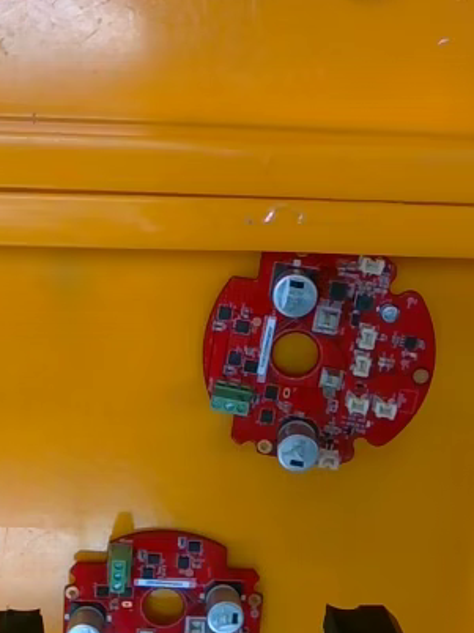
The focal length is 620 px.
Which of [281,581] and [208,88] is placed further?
[281,581]

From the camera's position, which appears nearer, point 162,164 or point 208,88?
point 162,164

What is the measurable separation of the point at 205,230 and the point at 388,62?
0.356 ft

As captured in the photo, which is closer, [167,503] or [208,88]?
[208,88]

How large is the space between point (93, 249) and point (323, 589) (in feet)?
0.62

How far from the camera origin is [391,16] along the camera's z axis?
228 mm

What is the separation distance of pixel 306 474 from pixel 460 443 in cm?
6.9

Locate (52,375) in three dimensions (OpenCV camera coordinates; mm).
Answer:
(-76, 25, 251)

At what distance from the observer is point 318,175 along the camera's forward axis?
0.579 ft

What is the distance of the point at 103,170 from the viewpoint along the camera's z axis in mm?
170

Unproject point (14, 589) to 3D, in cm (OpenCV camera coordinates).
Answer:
(-10.4, 12.8, 27.8)

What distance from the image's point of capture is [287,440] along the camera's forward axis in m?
0.24

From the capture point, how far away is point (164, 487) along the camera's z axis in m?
0.27

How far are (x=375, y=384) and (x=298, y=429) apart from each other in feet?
0.12

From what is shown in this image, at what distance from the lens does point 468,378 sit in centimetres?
26.9

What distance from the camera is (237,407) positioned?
0.24 m

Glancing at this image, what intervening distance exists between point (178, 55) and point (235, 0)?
0.03 metres

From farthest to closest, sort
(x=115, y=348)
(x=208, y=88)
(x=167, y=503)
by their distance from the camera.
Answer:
(x=167, y=503), (x=115, y=348), (x=208, y=88)

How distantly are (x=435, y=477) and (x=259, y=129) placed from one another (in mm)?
169

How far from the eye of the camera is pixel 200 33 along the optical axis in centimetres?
22.3

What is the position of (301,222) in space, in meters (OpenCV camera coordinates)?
(0.018, -0.027, 0.179)

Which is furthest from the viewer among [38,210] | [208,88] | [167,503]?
[167,503]

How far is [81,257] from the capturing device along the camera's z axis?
23.9cm
